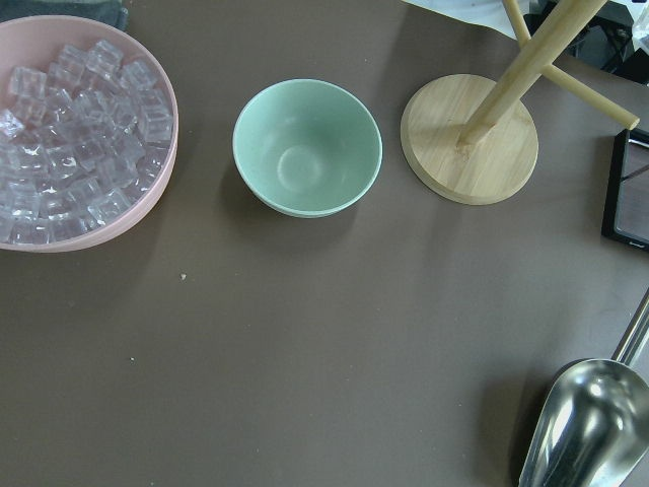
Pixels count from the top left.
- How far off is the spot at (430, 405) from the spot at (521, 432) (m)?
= 0.088
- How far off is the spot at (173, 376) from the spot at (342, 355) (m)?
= 0.148
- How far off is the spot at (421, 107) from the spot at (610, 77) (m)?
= 0.248
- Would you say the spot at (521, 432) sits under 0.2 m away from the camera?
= no
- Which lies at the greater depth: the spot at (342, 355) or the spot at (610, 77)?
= spot at (610, 77)
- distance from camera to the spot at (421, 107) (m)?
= 0.496
